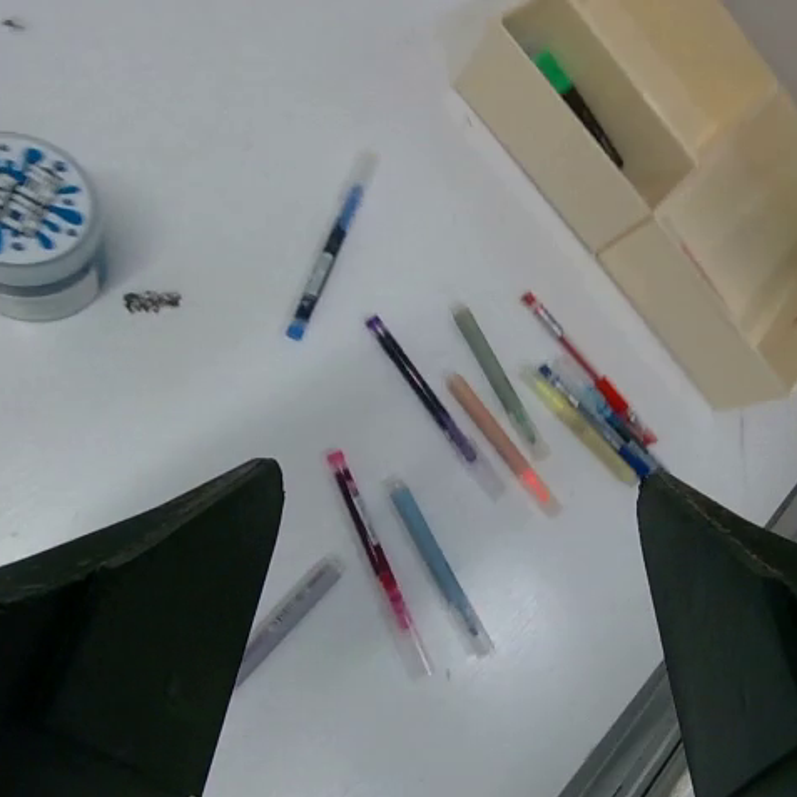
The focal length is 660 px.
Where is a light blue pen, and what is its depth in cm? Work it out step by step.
Position in the image: (403, 500)
Opposite edges: (391, 478), (485, 652)
Size in pixels = sqrt((485 - 391)**2 + (652 - 478)**2) = 198 px
Actual size ~ 12.2 cm
Distance = focal length * actual size / size in pixels = 660 * 12.2 / 198 = 40.7 cm
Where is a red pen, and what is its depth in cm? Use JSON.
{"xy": [604, 385], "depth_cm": 48.4}
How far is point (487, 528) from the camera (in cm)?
42.4
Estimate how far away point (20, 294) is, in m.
0.298
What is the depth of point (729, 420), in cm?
54.6
